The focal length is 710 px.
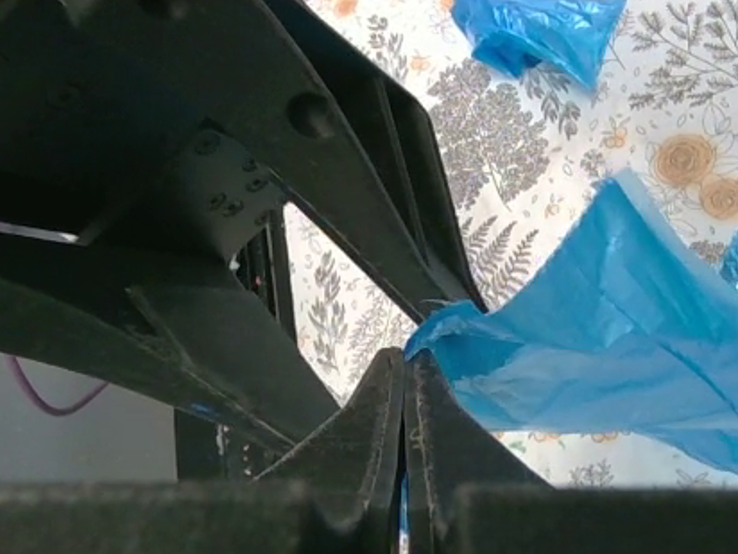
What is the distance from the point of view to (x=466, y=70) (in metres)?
0.596

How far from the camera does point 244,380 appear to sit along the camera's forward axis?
164mm

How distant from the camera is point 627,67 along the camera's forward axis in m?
0.507

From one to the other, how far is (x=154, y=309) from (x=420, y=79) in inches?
20.13

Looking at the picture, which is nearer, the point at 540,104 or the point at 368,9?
the point at 540,104

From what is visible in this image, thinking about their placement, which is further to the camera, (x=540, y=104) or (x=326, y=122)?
(x=540, y=104)

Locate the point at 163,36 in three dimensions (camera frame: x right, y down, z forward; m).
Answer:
(-0.032, -0.038, 0.112)

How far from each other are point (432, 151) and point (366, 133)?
23 mm

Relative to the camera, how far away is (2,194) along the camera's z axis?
15.4cm

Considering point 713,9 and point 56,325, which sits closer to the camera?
point 56,325

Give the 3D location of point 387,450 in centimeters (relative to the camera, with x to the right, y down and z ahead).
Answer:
(0.3, 2.2, 9.1)

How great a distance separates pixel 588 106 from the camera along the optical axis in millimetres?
516

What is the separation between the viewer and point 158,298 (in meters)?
0.160

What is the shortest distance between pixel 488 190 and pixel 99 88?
0.434m

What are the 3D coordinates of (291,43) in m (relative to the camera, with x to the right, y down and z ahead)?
(-0.013, -0.040, 0.122)

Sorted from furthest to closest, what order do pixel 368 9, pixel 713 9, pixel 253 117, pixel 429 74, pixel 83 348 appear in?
pixel 368 9 → pixel 429 74 → pixel 713 9 → pixel 83 348 → pixel 253 117

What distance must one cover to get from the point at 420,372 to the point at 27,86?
0.085 meters

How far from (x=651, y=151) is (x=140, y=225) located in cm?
40.0

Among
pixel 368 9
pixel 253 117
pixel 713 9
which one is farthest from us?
pixel 368 9

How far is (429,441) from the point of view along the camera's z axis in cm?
9.3

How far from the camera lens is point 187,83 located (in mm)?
119

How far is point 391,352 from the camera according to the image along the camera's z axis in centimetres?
14.4

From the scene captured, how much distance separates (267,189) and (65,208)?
0.049 metres
